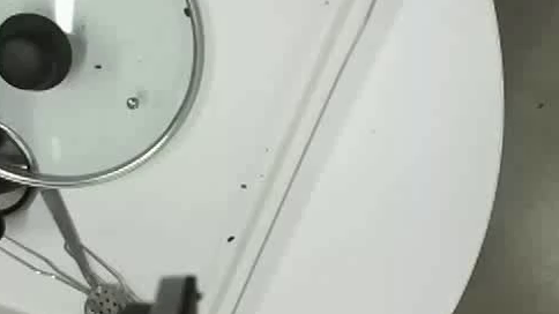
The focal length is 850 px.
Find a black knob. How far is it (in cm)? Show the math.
Location: (30, 40)
Opposite edges: (32, 14), (32, 90)
Span in the image = 90 - 14 = 76 px
Physical span ≈ 5.4 cm
Depth = focal length · physical span / span in the image = 850 · 5.4 / 76 = 60.4 cm
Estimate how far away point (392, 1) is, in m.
0.627
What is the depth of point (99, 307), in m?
0.759
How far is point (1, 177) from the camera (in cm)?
69.3
